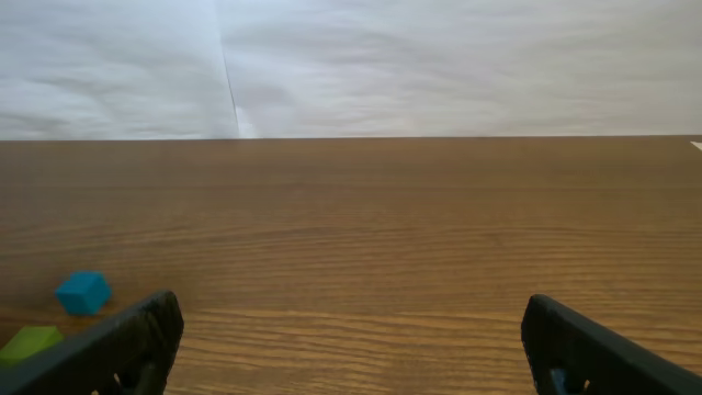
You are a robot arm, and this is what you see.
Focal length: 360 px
Relative to the jaws, the side-to-side position of the small green cube at pixel (x=35, y=338) is 23.5 cm to the left.
The Euclidean distance from the gripper fingertips to the blue cube at pixel (x=83, y=292) is 31.6 cm.
To point right at the small green cube at pixel (x=35, y=338), the image-frame shift for the gripper is down.
The forward distance from the fingertips along the tool axis to the small green cube at pixel (x=35, y=338) is 10.8 cm.
